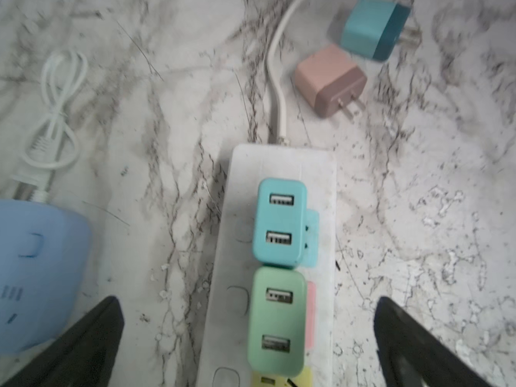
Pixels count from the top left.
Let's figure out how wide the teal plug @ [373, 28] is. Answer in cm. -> ~4.4 cm
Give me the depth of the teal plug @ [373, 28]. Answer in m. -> ~0.213 m
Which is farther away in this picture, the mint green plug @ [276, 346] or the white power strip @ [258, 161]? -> The white power strip
